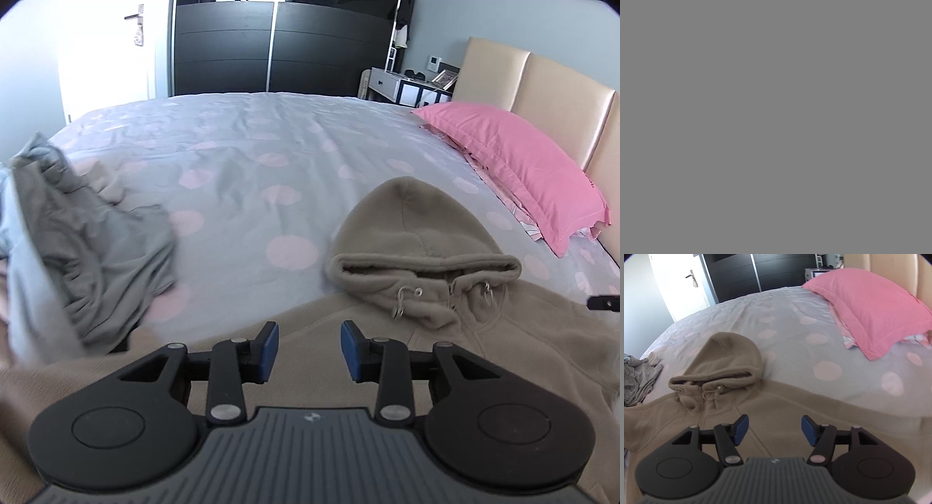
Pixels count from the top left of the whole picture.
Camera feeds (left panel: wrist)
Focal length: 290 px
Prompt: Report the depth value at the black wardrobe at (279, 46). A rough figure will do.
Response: 165cm

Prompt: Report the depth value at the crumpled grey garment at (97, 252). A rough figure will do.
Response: 28cm

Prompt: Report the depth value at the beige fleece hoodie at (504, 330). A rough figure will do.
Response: 32cm

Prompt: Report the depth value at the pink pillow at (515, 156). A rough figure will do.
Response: 66cm

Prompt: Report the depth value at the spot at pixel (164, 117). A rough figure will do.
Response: 79cm

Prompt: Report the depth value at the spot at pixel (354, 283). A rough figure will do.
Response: 33cm

